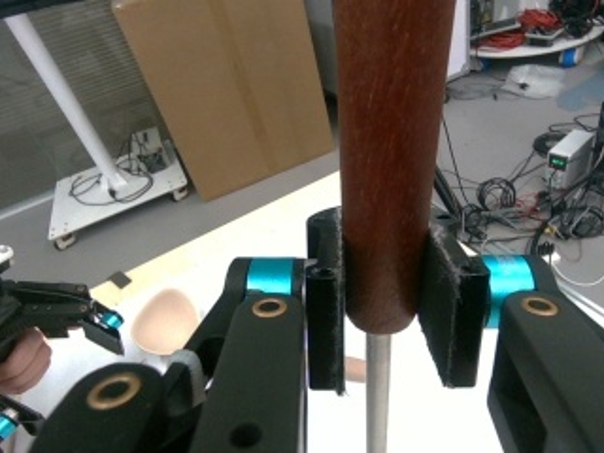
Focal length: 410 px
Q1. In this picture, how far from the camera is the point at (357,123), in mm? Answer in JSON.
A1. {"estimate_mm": 76}

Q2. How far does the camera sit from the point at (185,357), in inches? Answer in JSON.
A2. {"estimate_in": 2.7}

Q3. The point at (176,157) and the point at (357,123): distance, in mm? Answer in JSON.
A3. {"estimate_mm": 2393}

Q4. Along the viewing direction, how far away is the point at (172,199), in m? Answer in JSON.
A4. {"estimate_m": 2.175}

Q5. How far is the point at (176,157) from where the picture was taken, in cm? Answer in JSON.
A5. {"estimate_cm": 233.5}

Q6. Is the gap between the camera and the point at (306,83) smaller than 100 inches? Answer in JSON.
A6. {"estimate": true}

